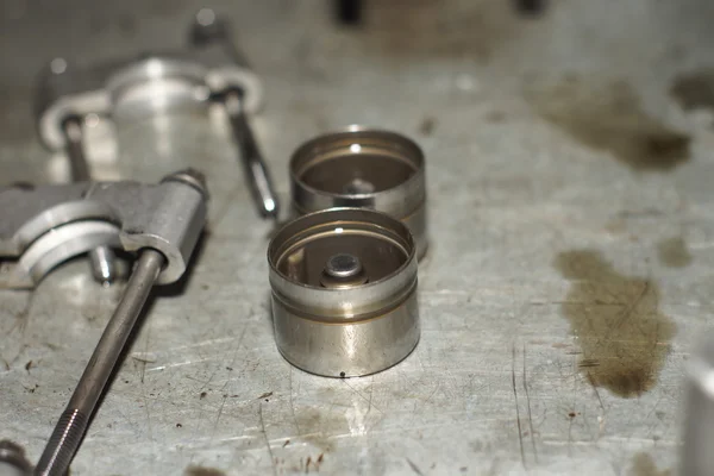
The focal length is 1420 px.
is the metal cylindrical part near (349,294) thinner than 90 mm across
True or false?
True.
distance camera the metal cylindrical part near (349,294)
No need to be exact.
Approximately 308 mm.
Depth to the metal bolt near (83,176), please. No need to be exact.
Approximately 377 mm.
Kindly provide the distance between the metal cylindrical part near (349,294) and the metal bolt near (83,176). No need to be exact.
Approximately 103 mm.
